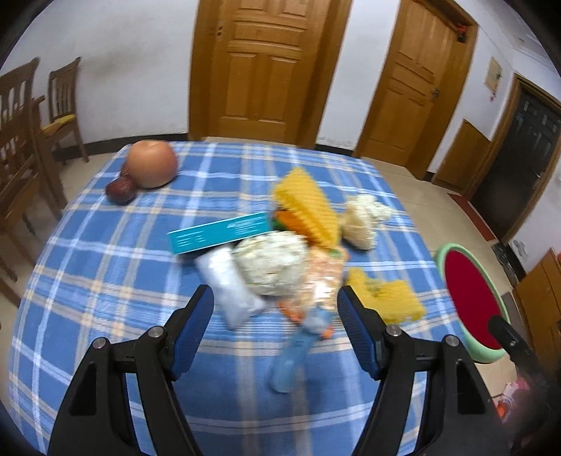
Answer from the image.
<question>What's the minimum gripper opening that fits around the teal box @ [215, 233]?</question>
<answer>0.019 m.</answer>
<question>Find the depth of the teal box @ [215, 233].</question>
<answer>0.174 m.</answer>
